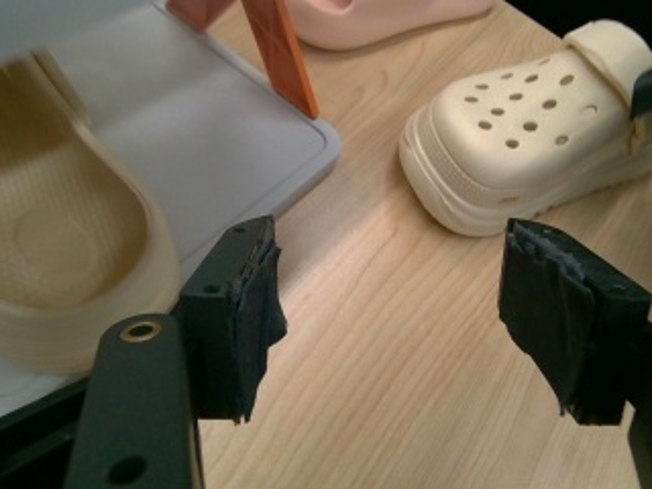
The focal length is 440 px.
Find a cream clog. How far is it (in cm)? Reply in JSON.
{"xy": [524, 137], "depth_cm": 26.0}
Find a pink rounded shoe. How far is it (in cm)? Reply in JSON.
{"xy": [339, 25], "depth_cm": 33.3}
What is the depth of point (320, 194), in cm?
28.5
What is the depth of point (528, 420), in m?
0.242
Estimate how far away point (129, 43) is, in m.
0.297
